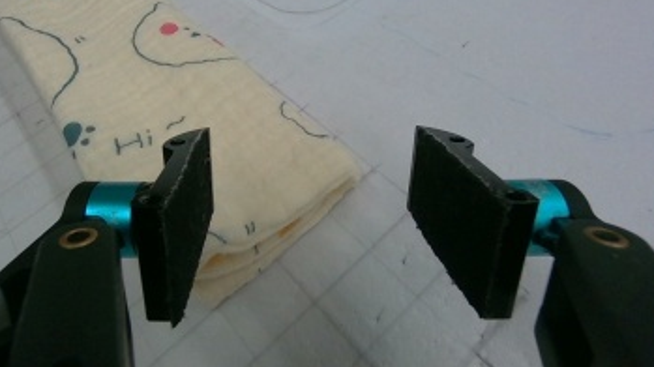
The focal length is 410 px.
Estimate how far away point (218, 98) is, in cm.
15.3
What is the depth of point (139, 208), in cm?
6.7
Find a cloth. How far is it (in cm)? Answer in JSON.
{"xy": [248, 180], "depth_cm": 13.2}
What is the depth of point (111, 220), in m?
0.074
